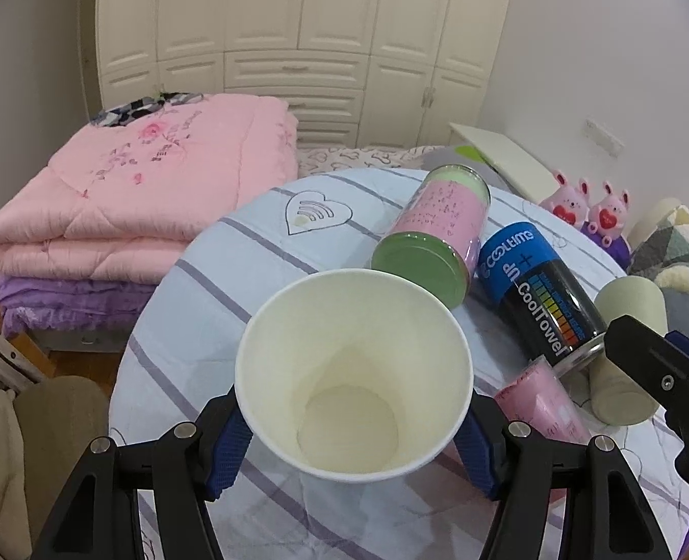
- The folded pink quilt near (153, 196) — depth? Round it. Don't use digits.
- fifty-five centimetres
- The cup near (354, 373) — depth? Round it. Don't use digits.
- fourteen centimetres
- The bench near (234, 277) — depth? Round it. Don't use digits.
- twenty-two centimetres
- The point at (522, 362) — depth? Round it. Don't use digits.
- nineteen centimetres
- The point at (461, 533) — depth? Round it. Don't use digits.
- eleven centimetres
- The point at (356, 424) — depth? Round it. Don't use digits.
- fourteen centimetres
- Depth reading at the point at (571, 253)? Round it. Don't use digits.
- thirty centimetres
